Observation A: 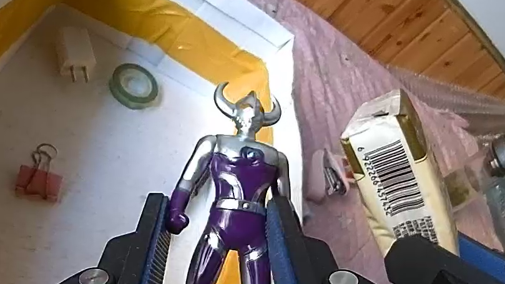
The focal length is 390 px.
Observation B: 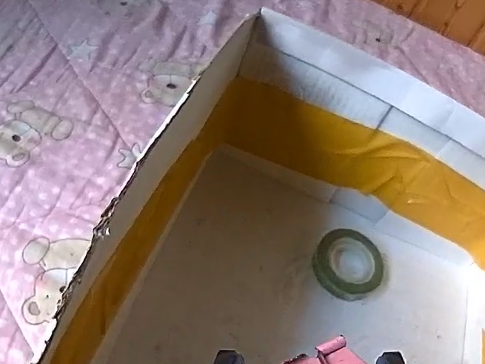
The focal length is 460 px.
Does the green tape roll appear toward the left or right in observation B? Right
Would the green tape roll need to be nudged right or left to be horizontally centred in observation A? Right
